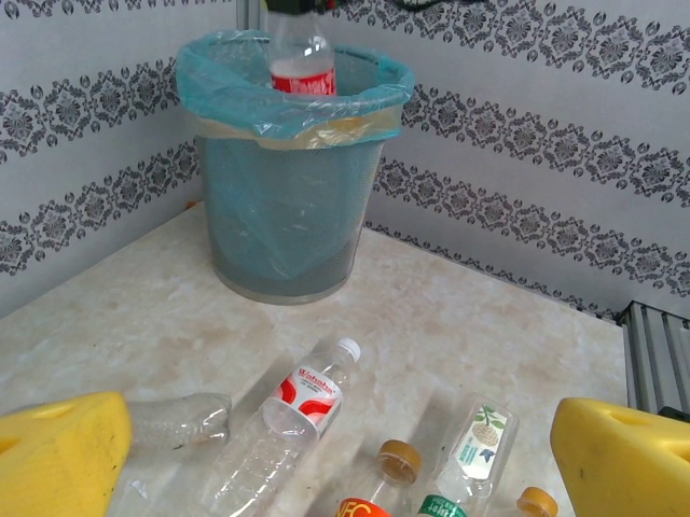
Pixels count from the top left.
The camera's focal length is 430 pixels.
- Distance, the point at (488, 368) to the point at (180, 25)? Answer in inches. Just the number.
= 24.9
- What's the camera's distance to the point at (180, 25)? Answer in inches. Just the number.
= 23.6
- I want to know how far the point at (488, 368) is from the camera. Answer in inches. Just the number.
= 21.0
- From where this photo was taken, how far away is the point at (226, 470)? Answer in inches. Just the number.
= 15.0
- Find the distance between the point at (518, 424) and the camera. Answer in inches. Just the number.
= 16.2
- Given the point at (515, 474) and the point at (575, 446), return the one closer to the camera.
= point at (575, 446)
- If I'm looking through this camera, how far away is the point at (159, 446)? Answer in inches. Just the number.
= 15.8
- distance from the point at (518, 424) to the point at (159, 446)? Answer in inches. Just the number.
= 13.7
